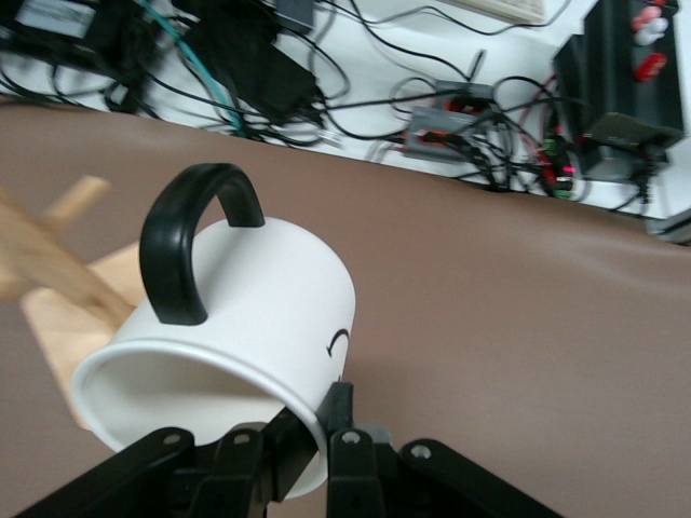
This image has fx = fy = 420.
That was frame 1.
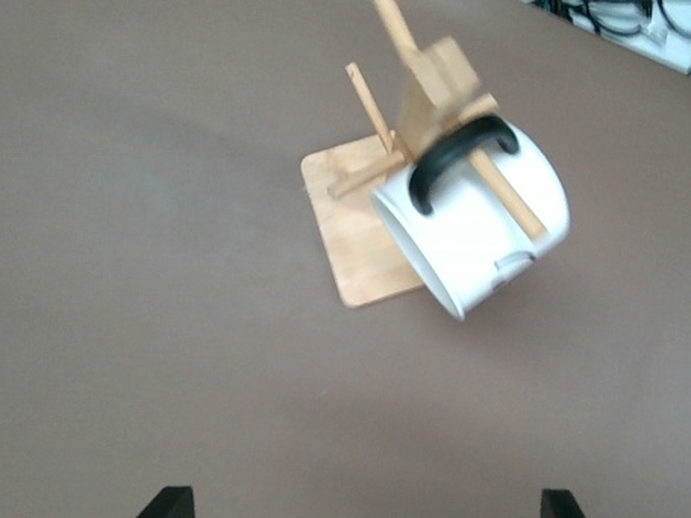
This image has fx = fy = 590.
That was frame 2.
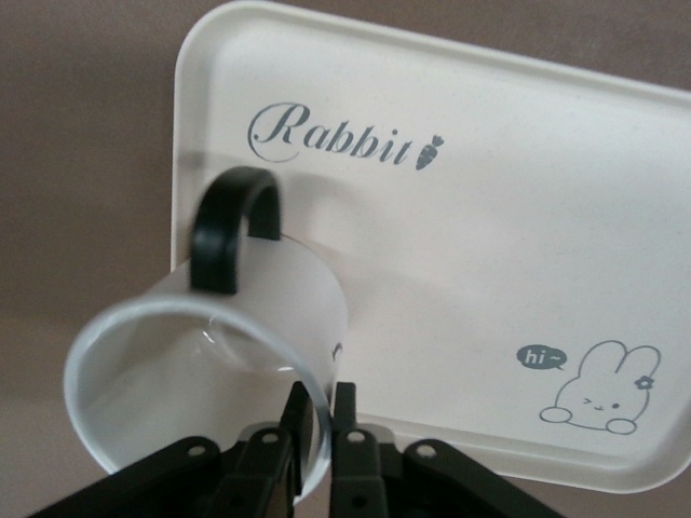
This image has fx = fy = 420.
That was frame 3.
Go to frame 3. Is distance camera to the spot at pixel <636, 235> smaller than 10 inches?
yes

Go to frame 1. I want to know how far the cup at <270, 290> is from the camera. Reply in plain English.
Somewhere near 5.9 inches.

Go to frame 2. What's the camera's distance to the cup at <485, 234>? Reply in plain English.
Close to 12.6 inches.

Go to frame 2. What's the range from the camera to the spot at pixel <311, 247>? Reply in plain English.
The spot at pixel <311, 247> sits about 23.9 inches away.

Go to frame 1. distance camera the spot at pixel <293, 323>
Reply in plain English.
It's roughly 5.7 inches from the lens.

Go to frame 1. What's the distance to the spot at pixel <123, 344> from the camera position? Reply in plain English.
Somewhere near 5.0 inches.

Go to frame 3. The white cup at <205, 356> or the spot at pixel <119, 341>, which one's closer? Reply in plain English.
The spot at pixel <119, 341> is in front.

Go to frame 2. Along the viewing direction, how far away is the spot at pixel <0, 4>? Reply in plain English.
The depth is 25.3 inches.

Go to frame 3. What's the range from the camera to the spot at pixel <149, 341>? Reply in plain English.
The camera is 6.7 inches from the spot at pixel <149, 341>.

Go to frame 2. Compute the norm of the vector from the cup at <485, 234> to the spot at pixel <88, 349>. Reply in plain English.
17.5 inches

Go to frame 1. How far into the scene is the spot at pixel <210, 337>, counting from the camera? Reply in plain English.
Estimated at 5.0 inches.

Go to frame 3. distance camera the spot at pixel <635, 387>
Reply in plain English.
It's about 9.3 inches away.

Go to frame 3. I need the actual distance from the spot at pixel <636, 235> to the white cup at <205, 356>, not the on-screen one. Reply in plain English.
8.6 inches

